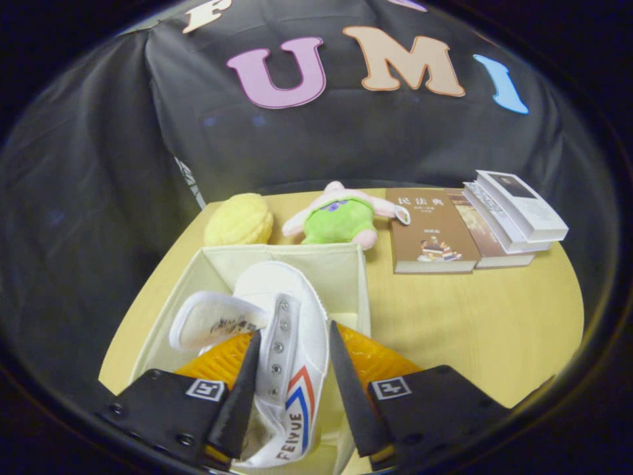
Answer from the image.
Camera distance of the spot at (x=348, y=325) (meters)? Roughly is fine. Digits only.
0.29
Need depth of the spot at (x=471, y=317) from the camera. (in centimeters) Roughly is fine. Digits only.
27
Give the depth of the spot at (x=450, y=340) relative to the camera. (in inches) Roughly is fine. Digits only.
10
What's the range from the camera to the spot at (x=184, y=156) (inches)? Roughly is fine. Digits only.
29
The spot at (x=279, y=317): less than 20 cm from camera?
Yes
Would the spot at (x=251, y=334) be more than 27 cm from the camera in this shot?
No
